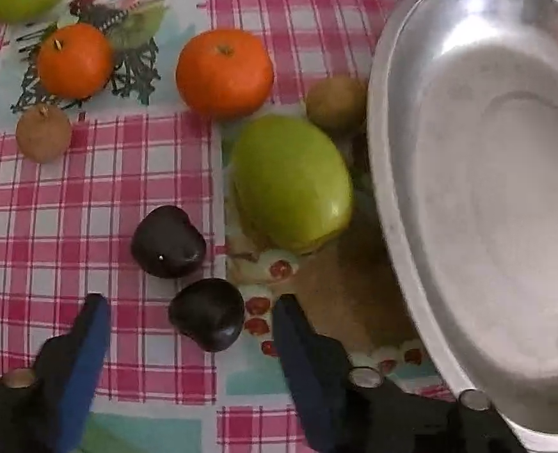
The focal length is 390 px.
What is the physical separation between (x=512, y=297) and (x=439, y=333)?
67 millimetres

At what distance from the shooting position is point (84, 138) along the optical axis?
15.7cm

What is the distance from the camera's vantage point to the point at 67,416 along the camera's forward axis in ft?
0.22

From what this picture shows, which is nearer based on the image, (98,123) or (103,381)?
(103,381)

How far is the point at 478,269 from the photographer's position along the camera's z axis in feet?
0.52

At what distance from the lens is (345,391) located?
0.260 ft

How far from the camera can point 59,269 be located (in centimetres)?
14.4

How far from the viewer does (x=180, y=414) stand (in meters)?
0.14

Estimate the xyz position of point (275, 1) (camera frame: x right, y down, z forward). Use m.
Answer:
(0.003, -0.114, 0.178)

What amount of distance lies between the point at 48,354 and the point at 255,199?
0.263 ft

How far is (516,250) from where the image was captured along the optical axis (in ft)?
0.53

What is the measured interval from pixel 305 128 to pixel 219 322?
7.2 centimetres

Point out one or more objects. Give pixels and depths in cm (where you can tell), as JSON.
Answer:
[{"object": "pink checked tablecloth", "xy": [87, 210], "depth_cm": 15.0}, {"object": "shallow round steel dish", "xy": [529, 389]}]

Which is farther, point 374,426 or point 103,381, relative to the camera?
point 103,381

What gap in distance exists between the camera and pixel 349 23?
0.584 feet

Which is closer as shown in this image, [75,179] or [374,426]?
[374,426]

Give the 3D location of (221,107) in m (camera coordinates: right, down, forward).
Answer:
(-0.021, -0.045, 0.142)

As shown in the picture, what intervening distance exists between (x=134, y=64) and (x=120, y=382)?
14.5 centimetres
